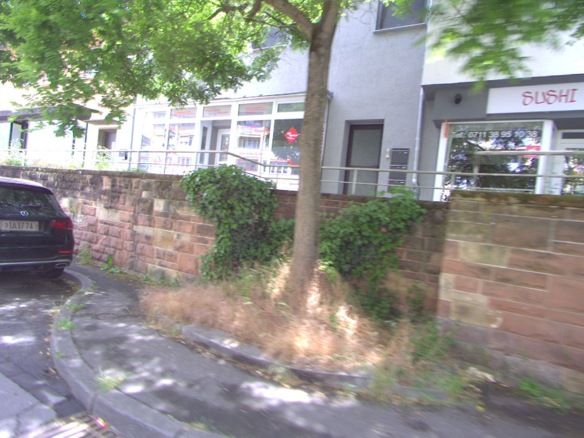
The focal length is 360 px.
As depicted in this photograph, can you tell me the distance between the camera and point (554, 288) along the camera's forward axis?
3.55 m

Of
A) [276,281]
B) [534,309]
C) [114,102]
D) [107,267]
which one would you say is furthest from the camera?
[107,267]

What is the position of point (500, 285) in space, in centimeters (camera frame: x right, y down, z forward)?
(215, 66, 376)

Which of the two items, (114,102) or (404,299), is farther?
(404,299)

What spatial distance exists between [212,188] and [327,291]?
2.18 metres

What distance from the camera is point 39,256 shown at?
5.30 metres

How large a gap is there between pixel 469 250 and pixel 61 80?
13.6 feet

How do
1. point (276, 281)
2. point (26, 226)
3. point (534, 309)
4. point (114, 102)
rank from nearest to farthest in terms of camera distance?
point (114, 102)
point (534, 309)
point (276, 281)
point (26, 226)

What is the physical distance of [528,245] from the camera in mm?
3659

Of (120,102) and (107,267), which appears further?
(107,267)

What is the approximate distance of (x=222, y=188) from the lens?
555cm

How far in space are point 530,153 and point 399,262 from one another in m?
2.31

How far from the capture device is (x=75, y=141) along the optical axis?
324cm

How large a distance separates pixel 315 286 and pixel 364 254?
1.45m

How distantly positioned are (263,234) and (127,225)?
2.63 meters

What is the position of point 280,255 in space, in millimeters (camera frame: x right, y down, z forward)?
(-202, 594, 6060)

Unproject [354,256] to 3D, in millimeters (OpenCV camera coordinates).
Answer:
(992, 571, 5752)

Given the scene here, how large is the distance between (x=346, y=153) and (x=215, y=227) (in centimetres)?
509

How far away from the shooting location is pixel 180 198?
20.1 feet

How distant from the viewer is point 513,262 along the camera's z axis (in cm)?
372

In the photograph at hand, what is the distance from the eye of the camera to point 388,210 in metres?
5.47

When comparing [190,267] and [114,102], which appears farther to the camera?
[190,267]

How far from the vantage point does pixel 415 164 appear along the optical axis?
8.40m
